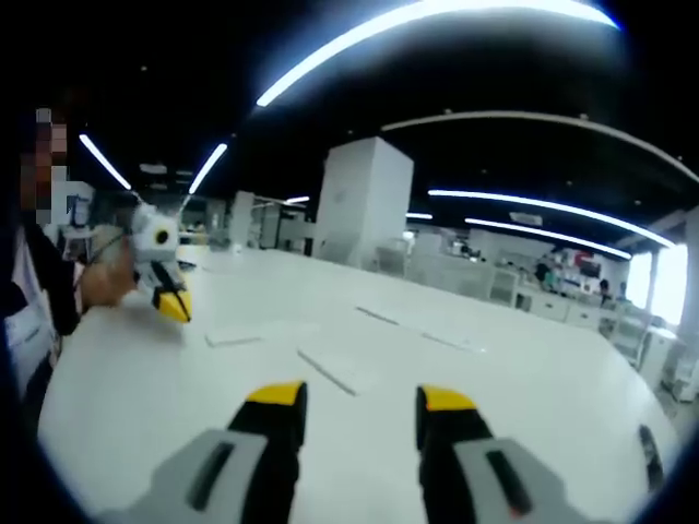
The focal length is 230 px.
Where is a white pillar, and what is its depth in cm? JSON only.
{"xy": [365, 195], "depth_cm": 302.2}
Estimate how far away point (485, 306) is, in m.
0.712
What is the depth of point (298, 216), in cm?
471.2
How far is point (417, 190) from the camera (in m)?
4.687
